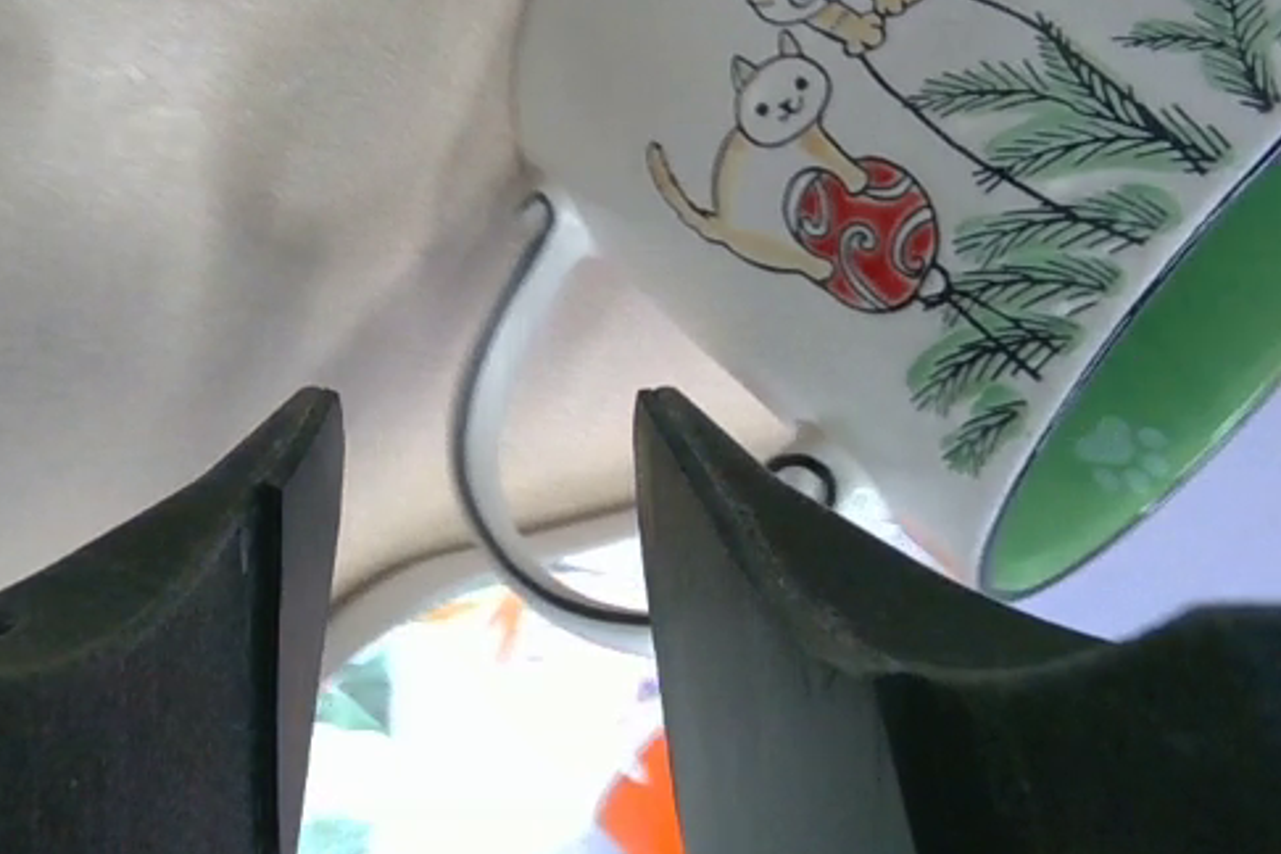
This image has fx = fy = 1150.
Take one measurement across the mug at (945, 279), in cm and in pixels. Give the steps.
Actual span ≈ 13.8 cm
Edges: (518, 122), (1263, 396)
Span in the image = √((1263 − 518)² + (396 − 122)²) = 794 px
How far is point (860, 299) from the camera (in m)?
0.149
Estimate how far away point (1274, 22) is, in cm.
13.1
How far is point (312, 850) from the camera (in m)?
0.329
